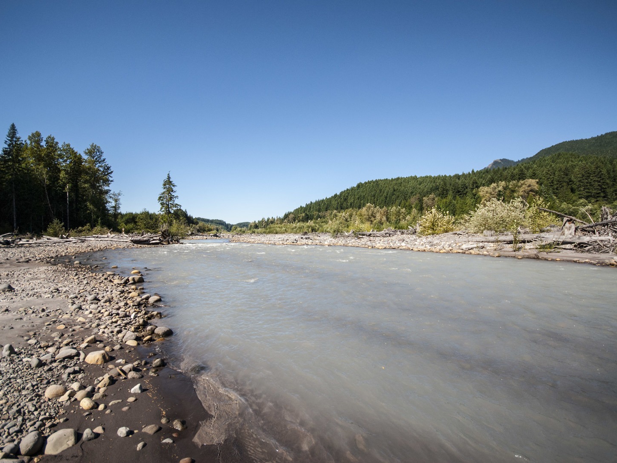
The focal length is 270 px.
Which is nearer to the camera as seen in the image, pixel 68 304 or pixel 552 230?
pixel 68 304

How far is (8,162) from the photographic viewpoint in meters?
32.3

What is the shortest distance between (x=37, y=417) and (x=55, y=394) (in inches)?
16.6

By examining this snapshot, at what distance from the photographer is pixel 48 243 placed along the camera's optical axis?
968 inches

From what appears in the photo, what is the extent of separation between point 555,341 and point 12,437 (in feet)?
25.4

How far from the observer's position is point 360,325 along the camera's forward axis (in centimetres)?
596

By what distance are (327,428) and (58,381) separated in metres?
3.36

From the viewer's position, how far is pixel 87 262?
15386 mm

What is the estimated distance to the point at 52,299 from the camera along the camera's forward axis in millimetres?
6868

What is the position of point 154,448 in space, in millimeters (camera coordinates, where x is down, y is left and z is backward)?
(1947, 1386, -2379)

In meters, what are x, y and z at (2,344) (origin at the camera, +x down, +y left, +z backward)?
(1.78, 4.82, -4.19)

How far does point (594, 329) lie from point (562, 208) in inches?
2117

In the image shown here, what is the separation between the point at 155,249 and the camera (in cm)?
2639

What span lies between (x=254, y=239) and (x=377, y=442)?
157 feet

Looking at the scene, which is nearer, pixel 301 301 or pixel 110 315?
pixel 110 315

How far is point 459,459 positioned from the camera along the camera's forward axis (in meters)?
2.50

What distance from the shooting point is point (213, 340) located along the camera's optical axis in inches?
199

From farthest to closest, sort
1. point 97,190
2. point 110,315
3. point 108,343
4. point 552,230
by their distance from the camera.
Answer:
point 97,190 > point 552,230 > point 110,315 > point 108,343

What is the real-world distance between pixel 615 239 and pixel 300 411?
20.0 metres

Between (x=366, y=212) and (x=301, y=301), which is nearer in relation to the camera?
(x=301, y=301)

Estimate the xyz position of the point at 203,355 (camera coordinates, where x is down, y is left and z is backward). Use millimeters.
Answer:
(2091, 1766, -4470)

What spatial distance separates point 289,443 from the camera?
8.62 feet

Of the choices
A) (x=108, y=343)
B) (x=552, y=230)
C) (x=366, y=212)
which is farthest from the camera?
(x=366, y=212)
